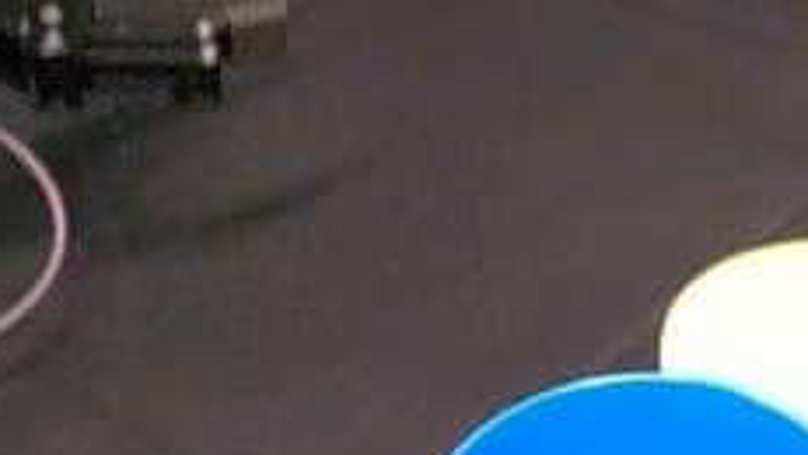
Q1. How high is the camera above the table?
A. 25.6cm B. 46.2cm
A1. A. 25.6cm

